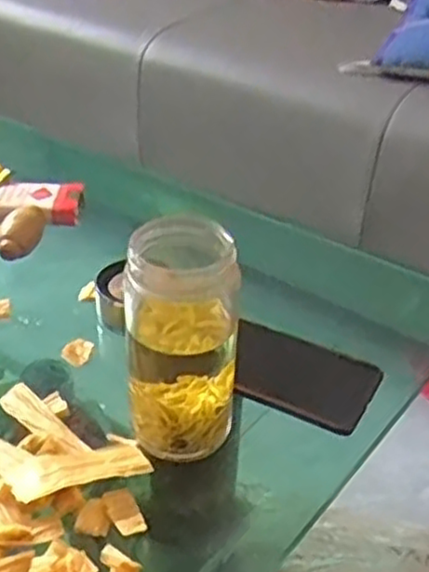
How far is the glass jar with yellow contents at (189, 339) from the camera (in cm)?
47.5
